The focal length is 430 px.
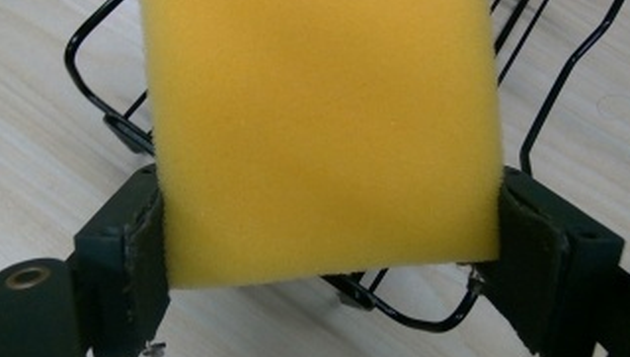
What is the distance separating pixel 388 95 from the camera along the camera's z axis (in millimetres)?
82

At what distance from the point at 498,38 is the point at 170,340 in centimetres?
20.8

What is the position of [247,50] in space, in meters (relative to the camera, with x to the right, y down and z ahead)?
(-0.013, -0.024, 0.079)

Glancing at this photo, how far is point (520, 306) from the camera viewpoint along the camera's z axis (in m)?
0.083

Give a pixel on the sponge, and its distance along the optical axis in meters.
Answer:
(318, 101), 0.081 meters

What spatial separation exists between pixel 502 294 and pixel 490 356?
4.40 inches

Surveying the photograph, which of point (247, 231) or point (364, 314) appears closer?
point (247, 231)

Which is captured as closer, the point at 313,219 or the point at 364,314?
the point at 313,219

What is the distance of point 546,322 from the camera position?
0.246 ft

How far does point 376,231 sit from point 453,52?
0.123ft

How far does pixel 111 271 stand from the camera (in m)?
0.066

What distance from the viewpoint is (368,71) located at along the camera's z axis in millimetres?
81

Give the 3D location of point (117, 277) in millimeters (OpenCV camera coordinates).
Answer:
(-31, 15, 66)

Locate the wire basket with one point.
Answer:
[575, 32]

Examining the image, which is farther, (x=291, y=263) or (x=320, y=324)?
(x=320, y=324)

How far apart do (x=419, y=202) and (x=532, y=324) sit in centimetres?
2.8

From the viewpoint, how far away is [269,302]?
6.86 inches

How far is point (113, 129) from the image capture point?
0.142 meters

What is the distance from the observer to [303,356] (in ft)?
0.561
